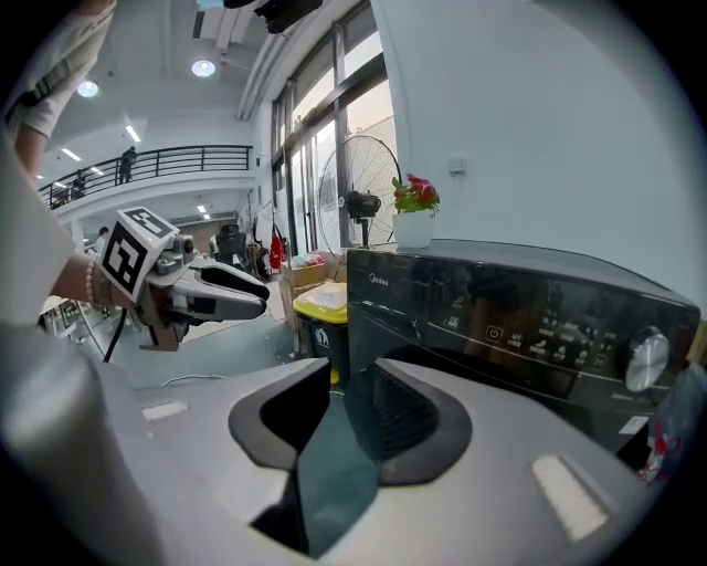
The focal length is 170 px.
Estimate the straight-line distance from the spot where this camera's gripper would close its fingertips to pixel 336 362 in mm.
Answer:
817

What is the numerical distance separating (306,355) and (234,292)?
112.0 cm

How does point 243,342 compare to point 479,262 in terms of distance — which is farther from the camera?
point 243,342

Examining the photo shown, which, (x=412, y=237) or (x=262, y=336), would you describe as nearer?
(x=412, y=237)

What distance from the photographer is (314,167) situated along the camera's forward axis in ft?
6.973

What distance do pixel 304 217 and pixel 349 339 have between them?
2489 mm

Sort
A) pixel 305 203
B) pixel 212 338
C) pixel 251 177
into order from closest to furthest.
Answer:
pixel 212 338 → pixel 305 203 → pixel 251 177

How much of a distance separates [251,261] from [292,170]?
182.9 cm

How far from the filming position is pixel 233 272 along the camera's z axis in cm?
20.8

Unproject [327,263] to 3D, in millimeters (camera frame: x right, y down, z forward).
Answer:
(-192, -111, 1431)

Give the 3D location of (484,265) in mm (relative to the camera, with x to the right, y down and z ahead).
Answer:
(147, -11, 152)

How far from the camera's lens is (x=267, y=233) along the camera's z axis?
9.274 feet

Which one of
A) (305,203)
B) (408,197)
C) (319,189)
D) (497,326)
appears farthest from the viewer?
(305,203)

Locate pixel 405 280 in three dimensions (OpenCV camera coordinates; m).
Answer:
(0.084, 0.006, 0.239)

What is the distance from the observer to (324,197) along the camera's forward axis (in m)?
2.085

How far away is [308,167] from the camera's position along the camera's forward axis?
7.266 feet

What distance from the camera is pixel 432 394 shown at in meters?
0.061

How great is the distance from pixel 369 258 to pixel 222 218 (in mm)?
6994

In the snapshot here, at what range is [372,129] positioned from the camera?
132.6 centimetres

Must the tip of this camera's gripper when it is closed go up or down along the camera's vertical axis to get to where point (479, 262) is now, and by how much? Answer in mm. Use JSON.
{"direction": "up", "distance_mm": 69}

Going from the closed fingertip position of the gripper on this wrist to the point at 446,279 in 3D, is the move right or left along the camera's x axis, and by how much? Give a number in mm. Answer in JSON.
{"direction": "right", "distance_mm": 127}

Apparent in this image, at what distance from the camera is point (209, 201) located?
3977 mm

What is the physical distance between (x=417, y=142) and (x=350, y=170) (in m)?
0.959

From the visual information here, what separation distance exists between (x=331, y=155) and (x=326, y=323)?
1.893m

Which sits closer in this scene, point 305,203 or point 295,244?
point 305,203

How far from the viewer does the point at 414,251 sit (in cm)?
24.9

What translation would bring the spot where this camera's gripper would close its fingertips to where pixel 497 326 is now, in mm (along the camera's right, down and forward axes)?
(171, 3, 37)
